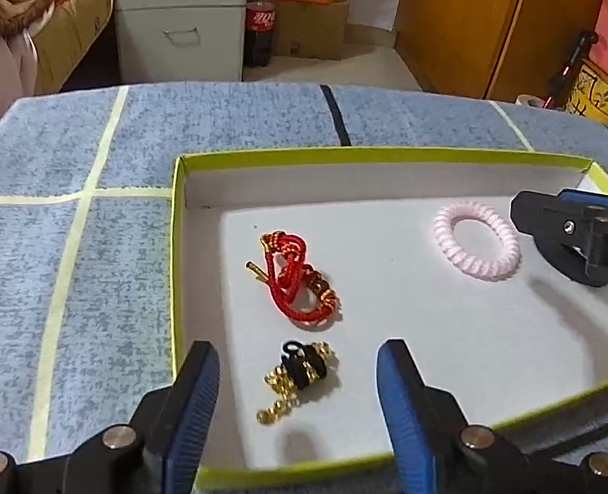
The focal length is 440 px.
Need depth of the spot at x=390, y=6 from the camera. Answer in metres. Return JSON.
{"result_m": 1.582}
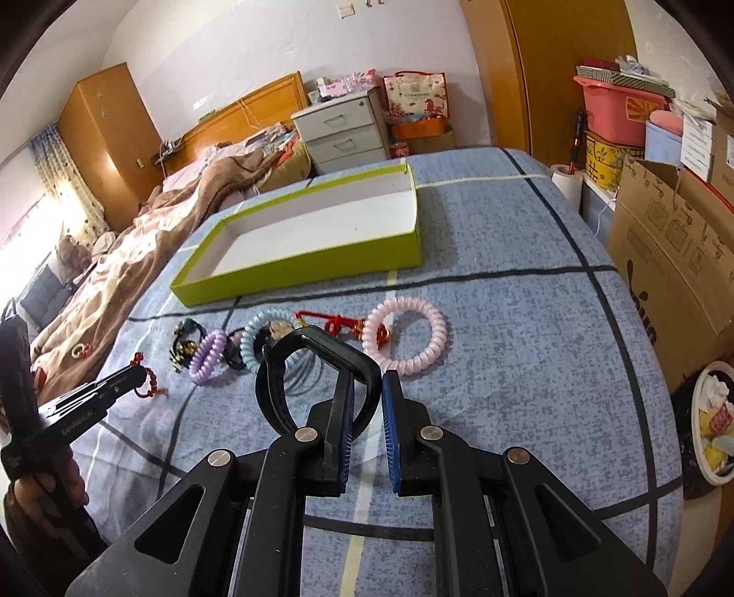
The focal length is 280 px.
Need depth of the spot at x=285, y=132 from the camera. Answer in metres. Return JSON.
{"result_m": 1.400}
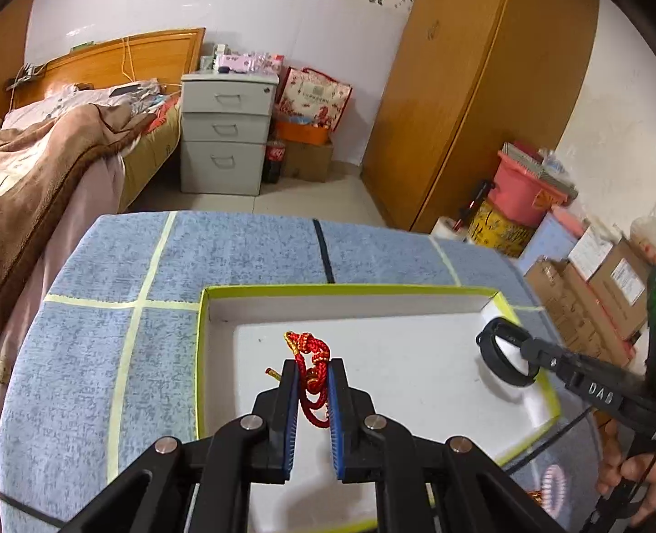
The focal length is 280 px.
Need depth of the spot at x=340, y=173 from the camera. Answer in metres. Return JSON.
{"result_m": 1.737}
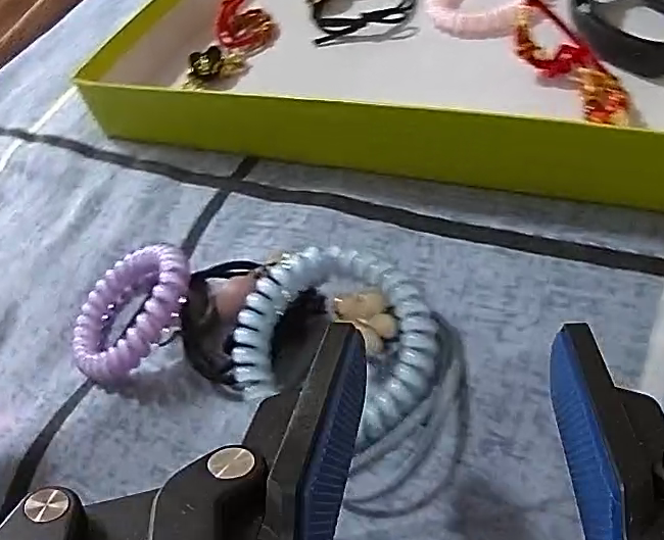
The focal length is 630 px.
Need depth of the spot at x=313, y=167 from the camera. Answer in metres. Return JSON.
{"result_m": 0.220}
